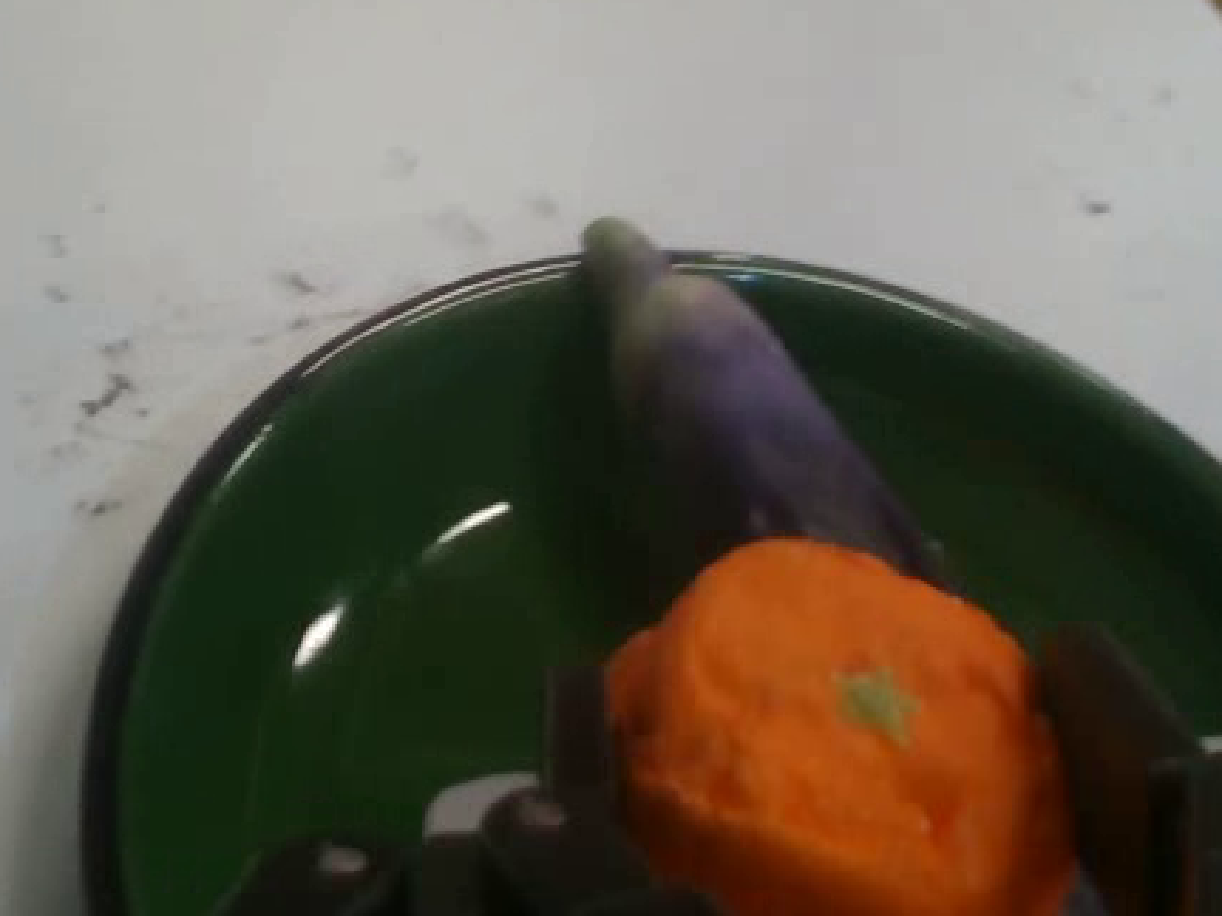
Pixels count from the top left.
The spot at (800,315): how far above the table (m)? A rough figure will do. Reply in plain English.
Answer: Relative to the table, the height of the spot at (800,315) is 0.03 m.
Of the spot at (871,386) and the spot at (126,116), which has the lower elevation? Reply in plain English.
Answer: Of the spot at (871,386) and the spot at (126,116), the spot at (126,116) is lower.
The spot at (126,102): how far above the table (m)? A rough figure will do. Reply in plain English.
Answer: The spot at (126,102) is 0.00 m above the table.
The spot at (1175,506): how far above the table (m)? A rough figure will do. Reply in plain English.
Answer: Measured up from the table, the spot at (1175,506) is at 0.03 m.
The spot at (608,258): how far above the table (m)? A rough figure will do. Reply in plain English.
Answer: Relative to the table, the height of the spot at (608,258) is 0.04 m.
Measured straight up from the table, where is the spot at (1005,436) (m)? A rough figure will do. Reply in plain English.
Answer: Relative to the table, the height of the spot at (1005,436) is 0.02 m.
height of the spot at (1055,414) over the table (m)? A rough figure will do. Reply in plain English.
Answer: The spot at (1055,414) is 0.03 m above the table.
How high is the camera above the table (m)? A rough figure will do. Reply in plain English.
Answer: The lens's height over the table is 0.25 m.
